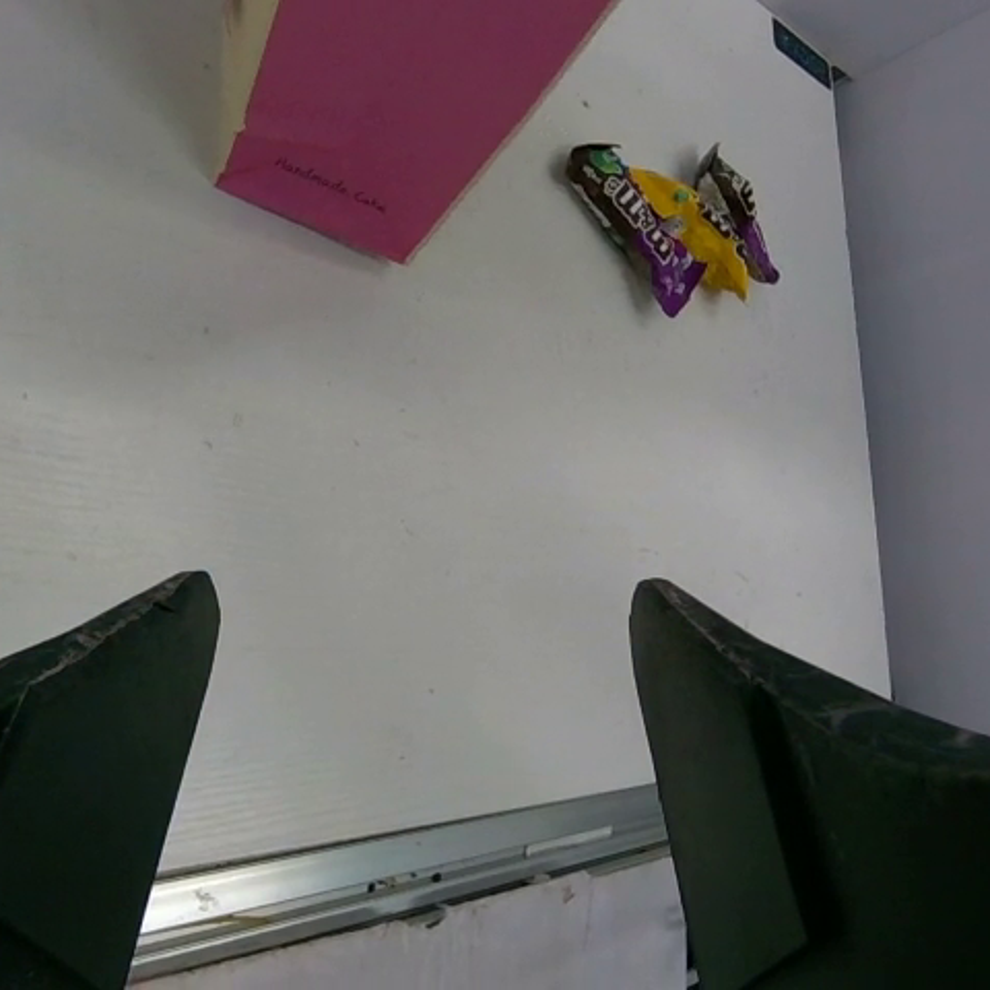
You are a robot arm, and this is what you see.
* **forward distance from the gripper tips along the approach axis to the metal rail located at 403,877:** 3.2 cm
* **the metal rail located at 403,877 horizontal side vs hand:** left
